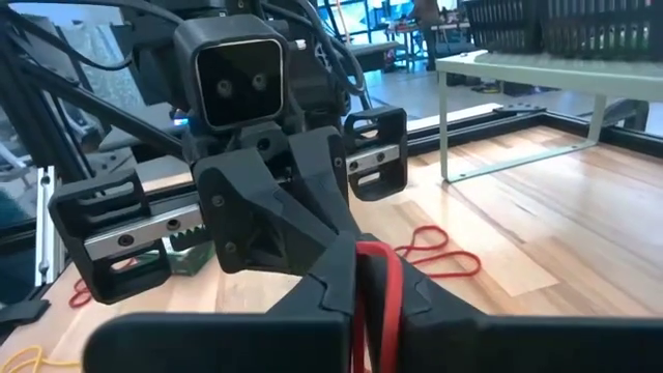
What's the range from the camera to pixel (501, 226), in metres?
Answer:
0.333m.
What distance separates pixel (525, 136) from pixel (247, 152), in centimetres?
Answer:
52.4cm.
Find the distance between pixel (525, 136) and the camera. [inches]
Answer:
21.0in.
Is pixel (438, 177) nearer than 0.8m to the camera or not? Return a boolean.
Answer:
True
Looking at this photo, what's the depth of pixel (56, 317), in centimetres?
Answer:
32.3cm.
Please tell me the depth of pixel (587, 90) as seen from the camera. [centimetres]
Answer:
21.0cm.
